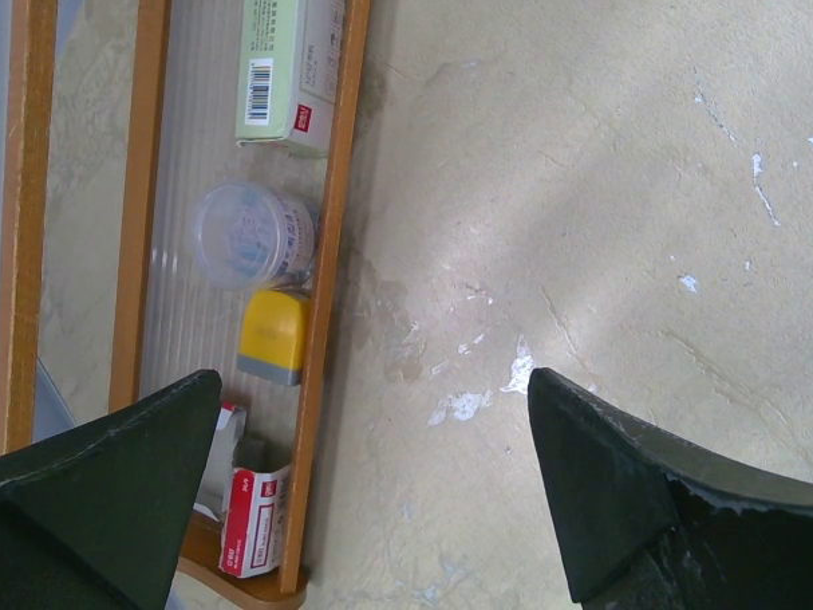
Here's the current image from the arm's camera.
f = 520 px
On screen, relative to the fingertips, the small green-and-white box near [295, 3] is higher.
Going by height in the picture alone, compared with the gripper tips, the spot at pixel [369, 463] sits lower.
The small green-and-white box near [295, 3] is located 19.7 centimeters from the end effector's fingertips.
